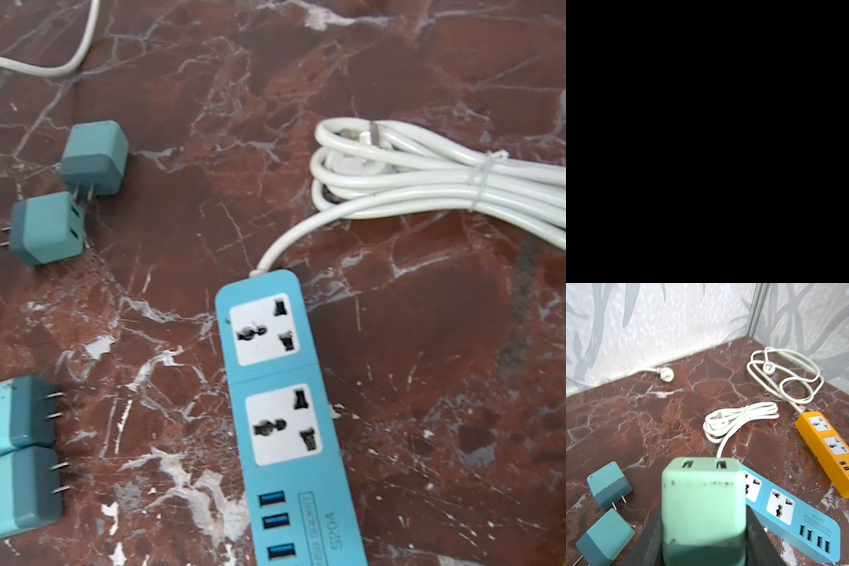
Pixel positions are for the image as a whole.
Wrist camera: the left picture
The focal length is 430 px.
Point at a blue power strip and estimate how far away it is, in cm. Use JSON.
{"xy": [283, 444], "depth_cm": 21.5}
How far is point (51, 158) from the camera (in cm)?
36.8
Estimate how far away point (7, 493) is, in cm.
24.8
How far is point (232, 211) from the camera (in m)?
0.305
